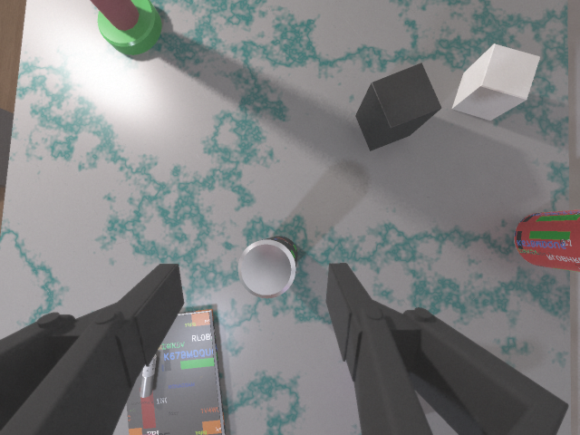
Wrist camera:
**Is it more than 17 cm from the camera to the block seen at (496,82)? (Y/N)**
Y

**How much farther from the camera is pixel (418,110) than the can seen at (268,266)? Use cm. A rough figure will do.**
6

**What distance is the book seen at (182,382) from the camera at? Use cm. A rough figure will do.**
33

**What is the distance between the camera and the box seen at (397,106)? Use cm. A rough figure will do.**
27

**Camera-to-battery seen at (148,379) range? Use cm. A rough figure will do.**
32

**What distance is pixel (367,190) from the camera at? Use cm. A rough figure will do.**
34

